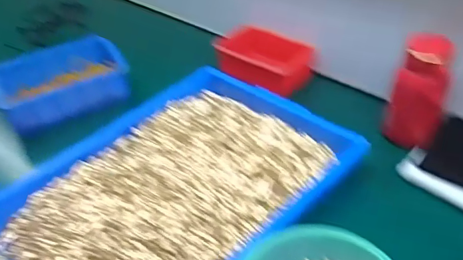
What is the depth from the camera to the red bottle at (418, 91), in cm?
58.2
